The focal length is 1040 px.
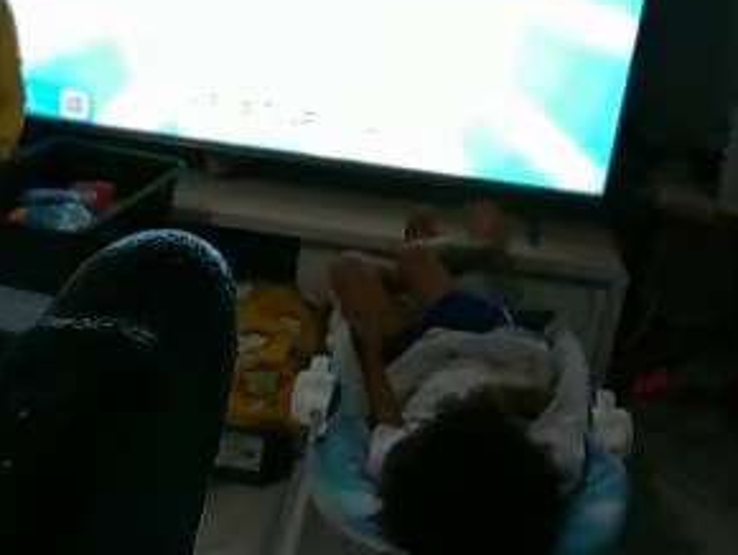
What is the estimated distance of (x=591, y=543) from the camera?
3.476 ft

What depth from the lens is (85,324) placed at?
0.284 feet

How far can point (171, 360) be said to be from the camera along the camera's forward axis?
82 mm

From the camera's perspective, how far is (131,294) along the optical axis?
9.0 centimetres

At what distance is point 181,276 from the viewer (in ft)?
0.306

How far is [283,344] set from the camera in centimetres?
153.2

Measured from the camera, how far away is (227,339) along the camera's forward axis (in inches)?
3.88

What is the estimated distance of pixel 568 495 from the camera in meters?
1.124
